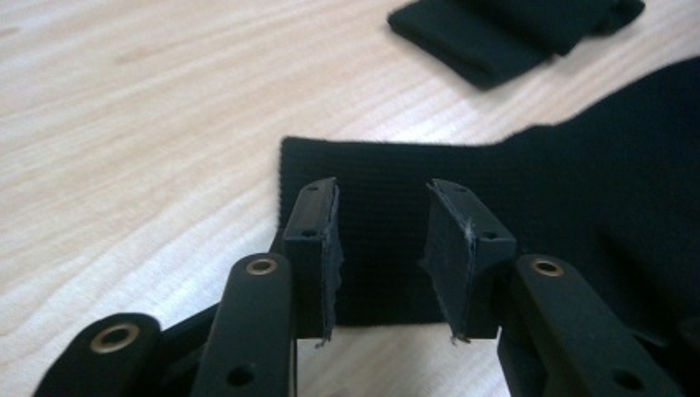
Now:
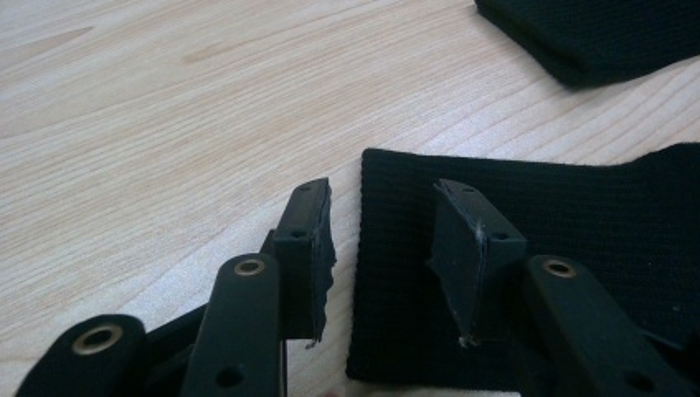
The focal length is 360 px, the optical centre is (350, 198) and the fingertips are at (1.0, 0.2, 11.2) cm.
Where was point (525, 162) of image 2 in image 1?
[419, 145]
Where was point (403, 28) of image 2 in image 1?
[321, 32]
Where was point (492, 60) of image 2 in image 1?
[396, 59]
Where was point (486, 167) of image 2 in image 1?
[386, 150]
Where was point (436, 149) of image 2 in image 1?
[345, 136]
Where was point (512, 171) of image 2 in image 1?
[407, 152]
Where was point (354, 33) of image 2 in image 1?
[277, 36]
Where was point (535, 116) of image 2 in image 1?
[432, 107]
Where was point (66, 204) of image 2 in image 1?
[1, 197]
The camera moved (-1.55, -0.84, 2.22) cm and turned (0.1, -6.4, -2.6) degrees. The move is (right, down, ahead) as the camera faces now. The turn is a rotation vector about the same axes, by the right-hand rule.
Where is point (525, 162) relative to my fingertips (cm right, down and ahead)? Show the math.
In image 1: (419, 145)
Lens distortion: small
Without the rotation = (419, 145) rotated by (-0.1, 6.4, 2.6) degrees = (464, 148)
Disparity in x = 464 - 525 = -61 px
Pixels from centre = 464 - 350 = 114 px
Depth = (focal length * move right - pixels from centre * move ahead) / disparity = (360 * (-1.55) - 114 * 2.22) / (-61) = (-558 - 253.08) / (-61) = -811.08 / (-61) = 13.3 cm
Right of the camera = (x - centre x) * depth / focal length = (525 - 350) * 13.3 / 360 = 6.5 cm
Down from the camera = (y - centre y) * depth / focal length = (162 - 198) * 13.3 / 360 = -1.3 cm
Offset = (right, down, depth) - fingertips = (6.5, -1.3, 13.3) - (1.0, 0.2, 11.2) = (5.5, -1.5, 2.1) cm
Between the fingers? no
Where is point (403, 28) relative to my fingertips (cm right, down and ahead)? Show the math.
In image 1: (321, 32)
Lens distortion: small
Without the rotation = (321, 32) rotated by (-0.1, 6.4, 2.6) degrees = (369, 33)
Disparity in x = 369 - 403 = -34 px
Pixels from centre = 369 - 350 = 19 px
Depth = (focal length * move right - pixels from centre * move ahead) / disparity = (360 * (-1.55) - 19 * 2.22) / (-34) = (-558 - 42.18) / (-34) = -600.18 / (-34) = 17.7 cm
Right of the camera = (x - centre x) * depth / focal length = (403 - 350) * 17.7 / 360 = 2.6 cm
Down from the camera = (y - centre y) * depth / focal length = (28 - 198) * 17.7 / 360 = -8.4 cm
Offset = (right, down, depth) - fingertips = (2.6, -8.4, 17.7) - (1.0, 0.2, 11.2) = (1.6, -8.6, 6.5) cm
Between the fingers? no
